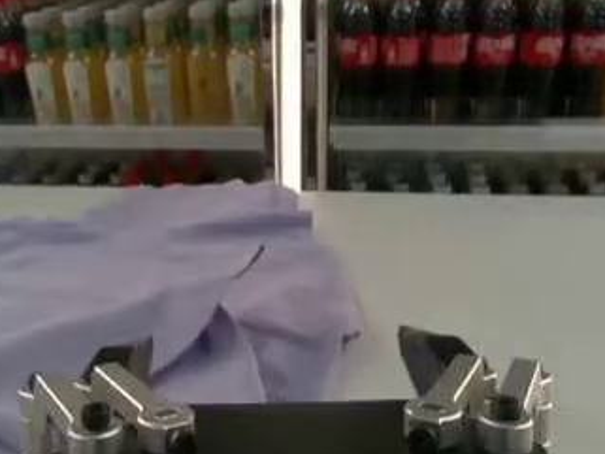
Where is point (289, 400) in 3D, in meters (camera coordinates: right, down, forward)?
(-0.007, 0.081, 0.295)

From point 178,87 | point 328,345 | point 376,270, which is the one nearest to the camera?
point 328,345

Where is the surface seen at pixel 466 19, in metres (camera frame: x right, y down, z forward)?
(0.252, -0.321, 0.975)

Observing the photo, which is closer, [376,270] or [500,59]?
[376,270]

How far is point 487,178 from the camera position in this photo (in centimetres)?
119.9

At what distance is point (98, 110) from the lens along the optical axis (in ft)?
3.54

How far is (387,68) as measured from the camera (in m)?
1.00

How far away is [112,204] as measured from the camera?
51.1cm

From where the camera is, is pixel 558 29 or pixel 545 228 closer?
pixel 545 228

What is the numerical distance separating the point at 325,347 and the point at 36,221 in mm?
277

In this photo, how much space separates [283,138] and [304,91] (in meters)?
0.07

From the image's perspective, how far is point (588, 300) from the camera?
0.37 meters

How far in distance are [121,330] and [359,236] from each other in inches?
7.59

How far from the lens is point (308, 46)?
906 mm

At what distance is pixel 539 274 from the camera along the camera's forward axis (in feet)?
1.32

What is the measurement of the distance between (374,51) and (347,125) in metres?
0.12

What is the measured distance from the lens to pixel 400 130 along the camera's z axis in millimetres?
1007

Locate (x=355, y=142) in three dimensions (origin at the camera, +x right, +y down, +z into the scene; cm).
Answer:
(8.4, -13.8, 101.6)

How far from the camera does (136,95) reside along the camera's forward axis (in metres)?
1.06

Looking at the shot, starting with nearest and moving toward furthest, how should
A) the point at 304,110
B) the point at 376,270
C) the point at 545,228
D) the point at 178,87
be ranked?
the point at 376,270 → the point at 545,228 → the point at 304,110 → the point at 178,87

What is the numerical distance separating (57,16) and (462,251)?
0.92 m

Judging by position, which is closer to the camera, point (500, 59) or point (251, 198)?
point (251, 198)
